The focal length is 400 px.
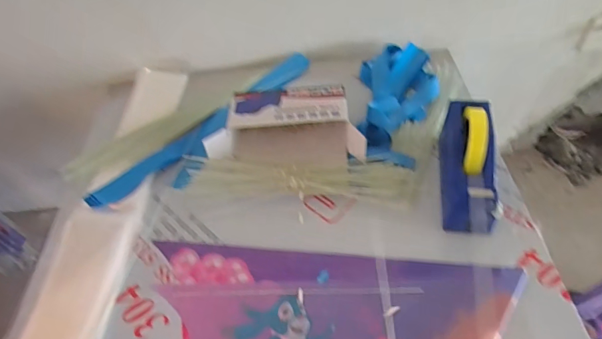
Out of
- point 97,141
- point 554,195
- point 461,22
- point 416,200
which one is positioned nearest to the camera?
point 416,200

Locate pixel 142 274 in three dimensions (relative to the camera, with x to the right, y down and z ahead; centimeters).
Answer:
(-24.4, 16.1, 61.1)

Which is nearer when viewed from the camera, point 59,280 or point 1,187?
point 59,280

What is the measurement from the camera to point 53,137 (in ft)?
3.892

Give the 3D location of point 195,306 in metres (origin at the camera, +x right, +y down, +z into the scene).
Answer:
(-0.152, 0.198, 0.571)

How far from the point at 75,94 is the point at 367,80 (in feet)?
2.964

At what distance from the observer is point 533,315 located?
1.722 feet

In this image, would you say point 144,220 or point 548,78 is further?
point 548,78

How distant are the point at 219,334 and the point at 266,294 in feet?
0.270

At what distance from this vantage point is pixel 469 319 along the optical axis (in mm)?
525

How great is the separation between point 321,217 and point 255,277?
14.3 centimetres

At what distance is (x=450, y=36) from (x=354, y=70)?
24.5 cm

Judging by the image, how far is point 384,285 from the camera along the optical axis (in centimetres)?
48.8

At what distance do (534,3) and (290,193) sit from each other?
0.700 metres

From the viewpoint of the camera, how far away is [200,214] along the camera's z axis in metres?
0.668

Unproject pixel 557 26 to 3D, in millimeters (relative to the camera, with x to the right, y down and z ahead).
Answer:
(592, -330, 914)

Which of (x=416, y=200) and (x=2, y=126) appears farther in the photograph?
(x=2, y=126)

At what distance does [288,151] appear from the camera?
0.726 meters

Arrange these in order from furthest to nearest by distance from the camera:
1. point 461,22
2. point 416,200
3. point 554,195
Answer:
1. point 554,195
2. point 461,22
3. point 416,200

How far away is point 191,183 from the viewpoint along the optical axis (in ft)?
2.292

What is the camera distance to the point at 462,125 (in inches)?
24.52

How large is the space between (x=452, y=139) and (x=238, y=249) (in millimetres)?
378

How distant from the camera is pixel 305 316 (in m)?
0.554
